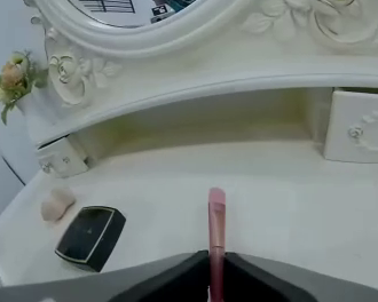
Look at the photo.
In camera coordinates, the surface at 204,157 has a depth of 232 mm.
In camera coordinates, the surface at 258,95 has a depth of 257 mm.
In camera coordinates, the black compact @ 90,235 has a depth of 148 mm.
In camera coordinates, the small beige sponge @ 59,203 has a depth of 217 mm.
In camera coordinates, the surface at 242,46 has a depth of 234 mm.
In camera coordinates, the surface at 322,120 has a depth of 162 mm.
